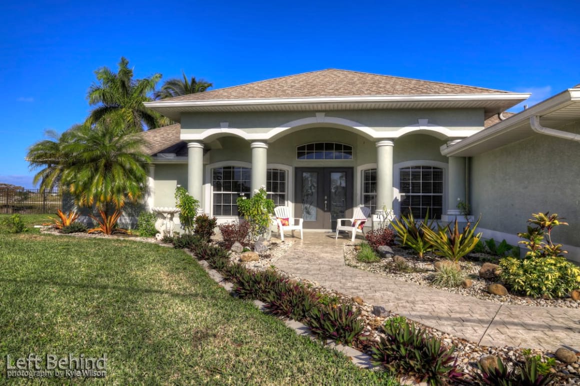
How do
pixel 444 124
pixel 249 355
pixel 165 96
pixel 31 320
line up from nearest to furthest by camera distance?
pixel 249 355
pixel 31 320
pixel 444 124
pixel 165 96

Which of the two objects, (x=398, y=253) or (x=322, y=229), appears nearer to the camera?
(x=398, y=253)

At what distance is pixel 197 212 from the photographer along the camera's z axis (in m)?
9.79

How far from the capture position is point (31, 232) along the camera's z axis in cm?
1009

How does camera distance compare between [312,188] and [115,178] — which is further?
[312,188]

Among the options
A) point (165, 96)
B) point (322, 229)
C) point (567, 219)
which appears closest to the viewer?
point (567, 219)

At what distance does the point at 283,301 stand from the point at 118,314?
187 cm

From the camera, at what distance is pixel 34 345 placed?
2.97m

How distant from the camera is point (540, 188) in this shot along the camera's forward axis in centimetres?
608

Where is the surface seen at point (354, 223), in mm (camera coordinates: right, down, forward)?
(1891, 912, 9648)

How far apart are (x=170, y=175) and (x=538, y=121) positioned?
10130 mm

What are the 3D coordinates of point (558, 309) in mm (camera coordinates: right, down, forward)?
(3321, 1448, 4059)

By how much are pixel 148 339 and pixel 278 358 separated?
1309mm

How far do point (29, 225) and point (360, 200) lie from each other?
11952mm

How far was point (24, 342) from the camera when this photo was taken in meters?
3.03

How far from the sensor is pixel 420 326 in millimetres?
3449

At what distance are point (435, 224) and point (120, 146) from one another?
1004 cm

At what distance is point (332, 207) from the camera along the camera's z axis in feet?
38.7

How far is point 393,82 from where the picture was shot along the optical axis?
33.6 ft

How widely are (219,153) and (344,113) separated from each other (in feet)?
15.2

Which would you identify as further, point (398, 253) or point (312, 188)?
point (312, 188)

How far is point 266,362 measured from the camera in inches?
109

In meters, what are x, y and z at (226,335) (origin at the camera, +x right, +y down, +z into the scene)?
(-0.63, 1.42, 3.25)
